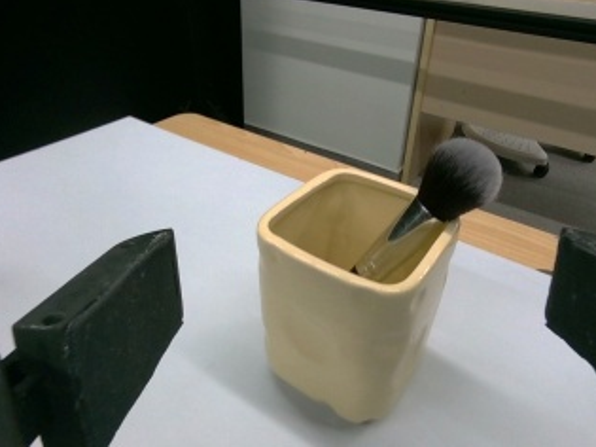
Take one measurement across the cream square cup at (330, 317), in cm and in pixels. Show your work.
Physical size ≈ 12.9 cm
Edges: (305, 394), (377, 176)
Size in pixels = √((377 − 305)² + (394 − 176)²) = 230 px
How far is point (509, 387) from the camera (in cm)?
25.4
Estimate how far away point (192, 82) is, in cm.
147.5
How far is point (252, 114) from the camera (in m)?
1.876
